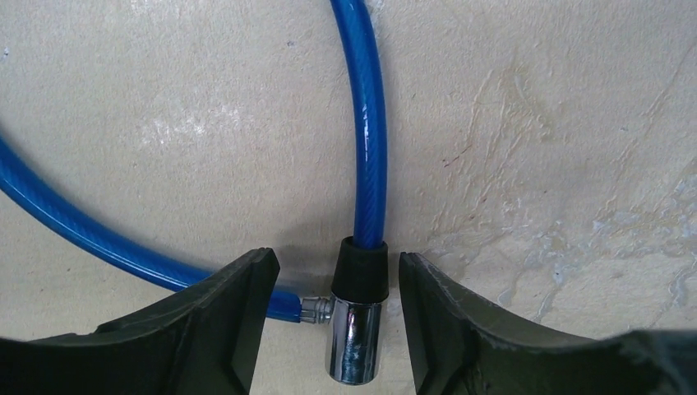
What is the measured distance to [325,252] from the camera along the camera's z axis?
16.1cm

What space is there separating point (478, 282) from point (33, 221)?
0.684 feet

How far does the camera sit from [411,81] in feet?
0.46

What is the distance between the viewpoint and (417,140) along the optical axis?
145 mm

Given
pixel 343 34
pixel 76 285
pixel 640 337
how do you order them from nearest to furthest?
pixel 640 337 → pixel 343 34 → pixel 76 285

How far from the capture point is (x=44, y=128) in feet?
0.49

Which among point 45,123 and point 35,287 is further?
point 35,287

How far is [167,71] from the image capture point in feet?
0.47

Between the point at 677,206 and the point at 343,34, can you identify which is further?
the point at 677,206

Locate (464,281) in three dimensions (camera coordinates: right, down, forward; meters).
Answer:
(0.051, 0.037, 0.162)

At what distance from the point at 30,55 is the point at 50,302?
11.6 centimetres

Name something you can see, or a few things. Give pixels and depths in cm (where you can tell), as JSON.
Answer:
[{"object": "black collar", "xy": [364, 267], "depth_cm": 13.7}, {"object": "blue cable lock", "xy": [367, 140]}]

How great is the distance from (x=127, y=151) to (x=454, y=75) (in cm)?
14.0

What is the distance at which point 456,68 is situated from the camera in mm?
137

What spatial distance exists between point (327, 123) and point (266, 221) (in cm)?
5.2

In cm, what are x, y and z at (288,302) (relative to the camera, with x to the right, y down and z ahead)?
(-3.0, 4.7, 16.1)

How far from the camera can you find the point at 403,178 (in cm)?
15.0

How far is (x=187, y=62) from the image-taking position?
0.461ft
